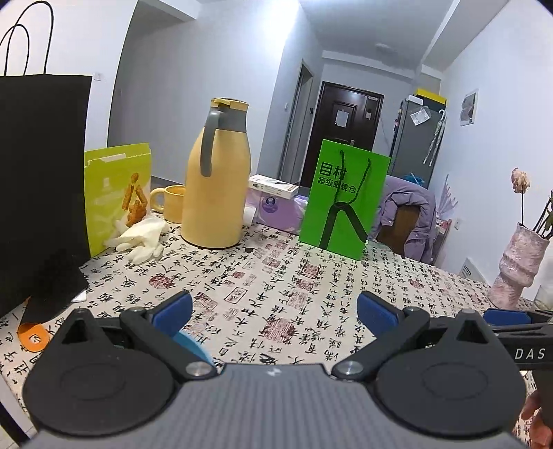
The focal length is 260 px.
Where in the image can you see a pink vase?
[518, 266]

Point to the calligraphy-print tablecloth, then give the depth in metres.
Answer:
[277,276], 0.495 metres

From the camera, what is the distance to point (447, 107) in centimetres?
235.1

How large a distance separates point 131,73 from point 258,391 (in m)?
4.45

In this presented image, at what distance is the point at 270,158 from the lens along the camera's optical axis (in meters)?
3.20

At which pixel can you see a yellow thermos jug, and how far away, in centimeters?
(216, 183), 48.9 centimeters

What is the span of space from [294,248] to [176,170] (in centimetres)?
304.3

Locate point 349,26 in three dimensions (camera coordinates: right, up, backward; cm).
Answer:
(102.2, 279.3, -262.1)

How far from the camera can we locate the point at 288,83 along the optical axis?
9.482 ft

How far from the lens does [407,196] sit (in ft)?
3.84

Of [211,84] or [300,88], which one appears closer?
[211,84]

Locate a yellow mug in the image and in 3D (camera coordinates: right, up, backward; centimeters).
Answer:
(171,202), at (-25.9, 6.8, -60.8)

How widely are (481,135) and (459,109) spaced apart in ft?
2.48

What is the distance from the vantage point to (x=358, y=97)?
4.18m

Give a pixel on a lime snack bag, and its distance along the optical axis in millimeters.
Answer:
(118, 193), 443 millimeters

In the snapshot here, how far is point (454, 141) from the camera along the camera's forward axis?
2.05 m

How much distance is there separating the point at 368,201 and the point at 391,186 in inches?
28.73

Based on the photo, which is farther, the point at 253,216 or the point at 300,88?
the point at 300,88

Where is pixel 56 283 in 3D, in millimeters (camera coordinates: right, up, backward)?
(-331, -81, -280)

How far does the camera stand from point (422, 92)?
8.264 ft

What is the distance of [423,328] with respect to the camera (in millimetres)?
79

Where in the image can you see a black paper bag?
(41, 180)

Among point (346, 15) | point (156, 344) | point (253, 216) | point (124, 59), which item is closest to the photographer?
point (156, 344)
